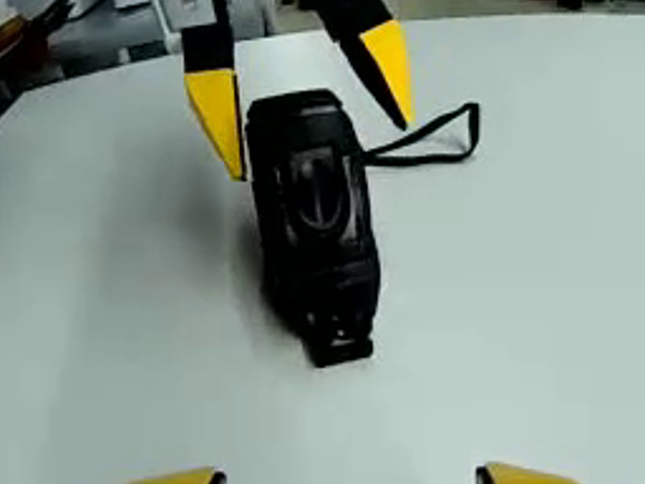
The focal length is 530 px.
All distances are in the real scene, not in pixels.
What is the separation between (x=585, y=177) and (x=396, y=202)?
0.123 meters

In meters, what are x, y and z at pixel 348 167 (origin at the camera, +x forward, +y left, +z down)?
(0.197, -0.010, -0.028)

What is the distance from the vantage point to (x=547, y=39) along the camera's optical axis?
0.557 meters

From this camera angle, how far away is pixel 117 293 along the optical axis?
256 mm

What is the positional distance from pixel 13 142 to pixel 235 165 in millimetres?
356

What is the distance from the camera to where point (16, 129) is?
480 millimetres

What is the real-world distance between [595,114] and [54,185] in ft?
1.385

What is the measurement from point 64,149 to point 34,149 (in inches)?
1.60

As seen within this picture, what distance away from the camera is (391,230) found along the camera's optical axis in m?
0.277

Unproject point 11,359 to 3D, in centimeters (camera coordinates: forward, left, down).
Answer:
(22.2, 15.0, 5.7)

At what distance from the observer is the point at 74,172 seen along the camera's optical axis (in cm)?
37.7

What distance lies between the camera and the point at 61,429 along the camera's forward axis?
0.617 feet

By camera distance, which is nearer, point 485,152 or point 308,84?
point 485,152

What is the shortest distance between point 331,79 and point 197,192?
20.9 cm

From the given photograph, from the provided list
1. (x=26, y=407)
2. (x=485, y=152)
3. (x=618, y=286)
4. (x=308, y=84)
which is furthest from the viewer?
(x=308, y=84)

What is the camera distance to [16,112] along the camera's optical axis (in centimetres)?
53.5

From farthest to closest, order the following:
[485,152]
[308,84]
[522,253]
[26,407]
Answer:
[308,84], [485,152], [522,253], [26,407]

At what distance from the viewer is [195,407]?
196 millimetres

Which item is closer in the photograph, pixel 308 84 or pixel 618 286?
pixel 618 286

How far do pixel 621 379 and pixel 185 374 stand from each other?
17.5 centimetres

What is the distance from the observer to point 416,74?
0.473 metres

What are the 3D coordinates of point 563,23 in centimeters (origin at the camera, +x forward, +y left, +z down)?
(62.0, -32.1, -29.1)
